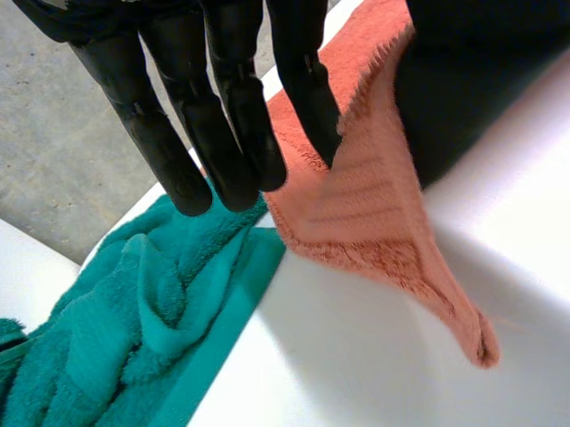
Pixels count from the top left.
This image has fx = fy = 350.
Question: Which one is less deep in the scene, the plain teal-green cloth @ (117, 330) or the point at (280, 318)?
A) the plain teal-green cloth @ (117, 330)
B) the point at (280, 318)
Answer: B)

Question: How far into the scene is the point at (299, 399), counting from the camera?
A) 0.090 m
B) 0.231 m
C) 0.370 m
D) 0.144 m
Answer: D)

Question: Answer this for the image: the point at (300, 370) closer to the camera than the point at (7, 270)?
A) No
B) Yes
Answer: B)

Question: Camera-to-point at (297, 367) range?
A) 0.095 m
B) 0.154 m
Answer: B)

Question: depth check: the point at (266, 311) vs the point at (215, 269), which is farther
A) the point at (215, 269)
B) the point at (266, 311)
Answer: A)

